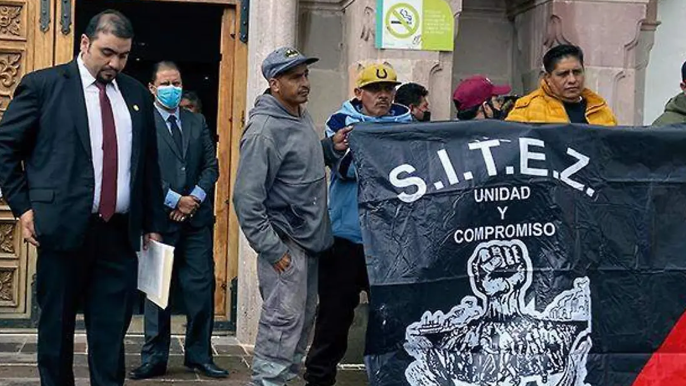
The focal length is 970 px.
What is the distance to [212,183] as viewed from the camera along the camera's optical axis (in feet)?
21.8

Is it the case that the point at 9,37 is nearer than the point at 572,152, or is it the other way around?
the point at 572,152

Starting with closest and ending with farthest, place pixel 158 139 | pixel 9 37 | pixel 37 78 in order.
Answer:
1. pixel 37 78
2. pixel 158 139
3. pixel 9 37

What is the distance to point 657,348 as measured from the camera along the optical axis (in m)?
5.75

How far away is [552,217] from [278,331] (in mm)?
1714

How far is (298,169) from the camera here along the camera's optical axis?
5239mm

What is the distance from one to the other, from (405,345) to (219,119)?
3482mm

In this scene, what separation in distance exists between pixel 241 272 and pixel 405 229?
270 cm

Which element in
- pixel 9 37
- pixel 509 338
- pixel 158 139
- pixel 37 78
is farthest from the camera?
pixel 9 37

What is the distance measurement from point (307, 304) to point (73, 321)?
1310 mm

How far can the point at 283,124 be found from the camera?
206 inches

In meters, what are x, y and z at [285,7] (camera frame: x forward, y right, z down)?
(7.85, -0.47, -1.50)

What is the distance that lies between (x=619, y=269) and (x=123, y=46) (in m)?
3.10

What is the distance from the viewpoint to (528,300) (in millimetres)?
5586

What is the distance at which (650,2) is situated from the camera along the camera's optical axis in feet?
29.4

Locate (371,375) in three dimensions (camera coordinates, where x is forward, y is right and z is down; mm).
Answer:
(5459, 155, 1023)

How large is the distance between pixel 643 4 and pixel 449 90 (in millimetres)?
1723

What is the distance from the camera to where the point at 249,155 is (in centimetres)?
511

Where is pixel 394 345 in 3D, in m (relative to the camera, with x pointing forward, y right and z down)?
(5.48, 0.29, 0.85)

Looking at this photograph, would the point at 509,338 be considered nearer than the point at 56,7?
Yes

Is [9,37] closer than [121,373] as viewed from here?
No

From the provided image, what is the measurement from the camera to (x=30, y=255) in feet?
26.1

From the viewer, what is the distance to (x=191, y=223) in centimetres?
658
